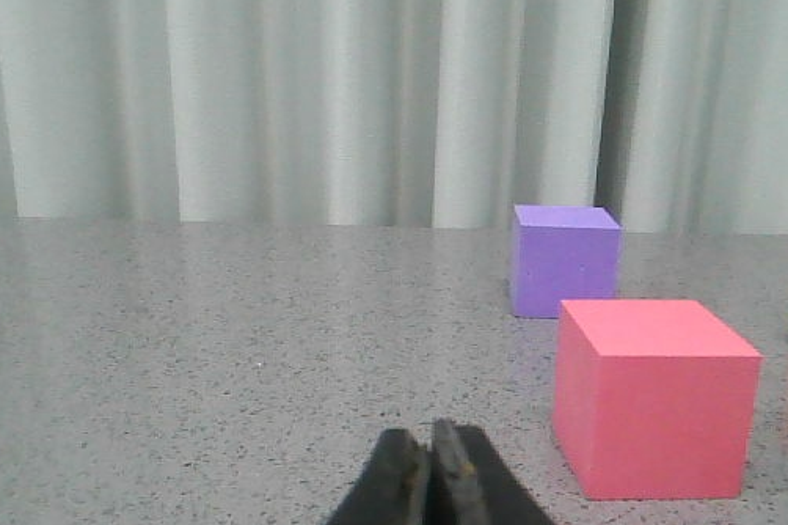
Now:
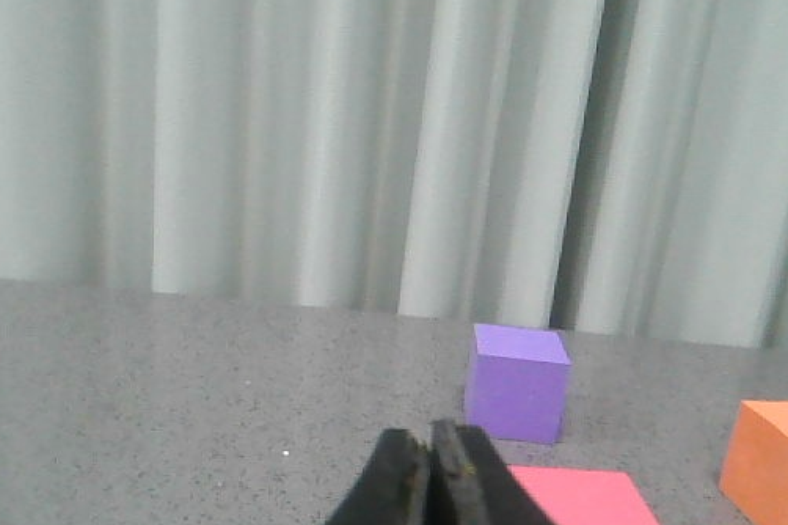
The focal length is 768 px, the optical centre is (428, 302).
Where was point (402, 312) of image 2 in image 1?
[438, 224]
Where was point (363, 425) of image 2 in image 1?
[405, 313]
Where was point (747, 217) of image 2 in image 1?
out of view
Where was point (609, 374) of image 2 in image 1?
[661, 263]
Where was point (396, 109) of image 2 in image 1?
[415, 10]
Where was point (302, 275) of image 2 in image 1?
[331, 195]
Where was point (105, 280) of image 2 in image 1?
[133, 218]
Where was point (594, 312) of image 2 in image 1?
[639, 210]
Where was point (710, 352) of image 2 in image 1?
[766, 241]
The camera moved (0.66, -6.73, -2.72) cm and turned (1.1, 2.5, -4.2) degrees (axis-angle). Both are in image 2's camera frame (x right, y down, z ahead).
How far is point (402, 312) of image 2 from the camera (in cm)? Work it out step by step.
In image 1: (438, 224)
Lens distortion: small
Without the rotation = (438, 224) rotated by (-1.1, -2.5, 4.2) degrees = (410, 239)
Shift in y = 239 − 312 = -73 px
Pixels from centre = 239 − 302 = -63 px
Depth = (focal length × move down − pixels from centre × move ahead) ÷ shift = (768 × (-6.73) − (-63) × (-2.72)) ÷ (-73) = (-5168.64 − 171.36) ÷ (-73) = -5340 ÷ (-73) = 73.2 cm
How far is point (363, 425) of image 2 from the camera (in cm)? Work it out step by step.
In image 1: (405, 313)
Lens distortion: small
Without the rotation = (405, 313) rotated by (-1.1, -2.5, 4.2) degrees = (370, 325)
Shift in y = 325 − 425 = -100 px
Pixels from centre = 325 − 302 = 23 px
Depth = (focal length × move down − pixels from centre × move ahead) ÷ shift = (768 × (-6.73) − 23 × (-2.72)) ÷ (-100) = (-5168.64 − (-62.56)) ÷ (-100) = -5106.08 ÷ (-100) = 51.1 cm
